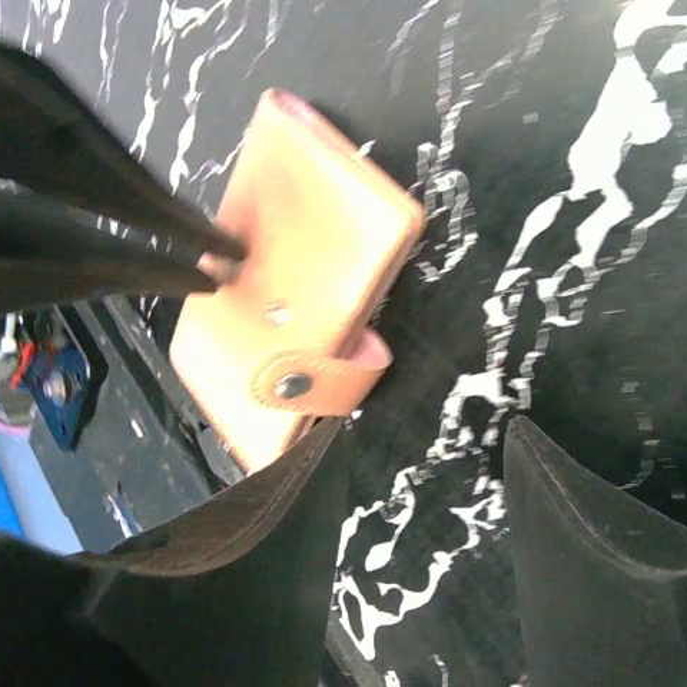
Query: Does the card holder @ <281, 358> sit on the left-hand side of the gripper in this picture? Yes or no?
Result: Yes.
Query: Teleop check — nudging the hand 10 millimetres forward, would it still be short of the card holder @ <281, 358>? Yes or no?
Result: Yes.
